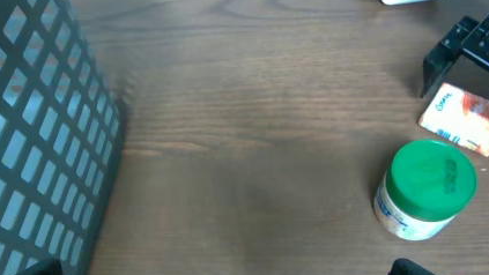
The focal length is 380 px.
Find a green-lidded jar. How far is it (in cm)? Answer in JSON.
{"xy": [425, 191], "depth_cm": 29.6}
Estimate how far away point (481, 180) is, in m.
0.381
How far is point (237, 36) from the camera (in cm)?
53.7
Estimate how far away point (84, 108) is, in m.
0.354
